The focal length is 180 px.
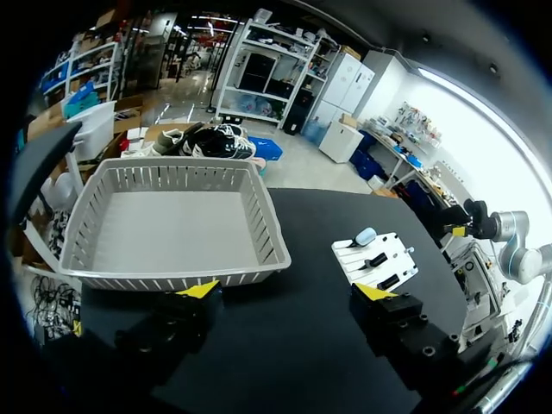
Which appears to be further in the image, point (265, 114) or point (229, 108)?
point (265, 114)

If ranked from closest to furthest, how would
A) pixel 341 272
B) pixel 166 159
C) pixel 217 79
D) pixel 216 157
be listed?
pixel 166 159 < pixel 341 272 < pixel 216 157 < pixel 217 79

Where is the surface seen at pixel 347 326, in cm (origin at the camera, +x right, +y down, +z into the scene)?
(10.4, 19.4, 27.0)

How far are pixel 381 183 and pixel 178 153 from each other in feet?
9.285

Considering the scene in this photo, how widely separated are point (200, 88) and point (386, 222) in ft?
16.377

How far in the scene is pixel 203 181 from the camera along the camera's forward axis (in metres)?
0.348

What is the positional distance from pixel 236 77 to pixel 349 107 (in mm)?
2177

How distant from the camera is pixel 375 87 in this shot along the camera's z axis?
2.598 metres

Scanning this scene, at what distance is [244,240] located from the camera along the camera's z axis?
0.324m

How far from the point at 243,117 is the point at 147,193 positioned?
3100 millimetres

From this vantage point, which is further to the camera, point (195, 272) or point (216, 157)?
point (216, 157)

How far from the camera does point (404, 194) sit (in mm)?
2394

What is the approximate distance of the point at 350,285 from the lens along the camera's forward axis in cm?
33.6

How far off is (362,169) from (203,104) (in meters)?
3.201

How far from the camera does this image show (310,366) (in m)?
0.204

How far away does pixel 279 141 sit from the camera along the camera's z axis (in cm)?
260.6

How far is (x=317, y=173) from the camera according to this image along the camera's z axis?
2.324 metres

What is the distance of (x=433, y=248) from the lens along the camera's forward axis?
2.031 ft

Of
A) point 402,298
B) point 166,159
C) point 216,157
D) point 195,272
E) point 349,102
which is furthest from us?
point 349,102

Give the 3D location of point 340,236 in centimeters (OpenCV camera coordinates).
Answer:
(12.5, 4.7, 43.0)

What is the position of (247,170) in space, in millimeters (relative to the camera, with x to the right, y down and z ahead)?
(-86, -99, 370)

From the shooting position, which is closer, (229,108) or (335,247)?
(335,247)

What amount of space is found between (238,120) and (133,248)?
1562 mm
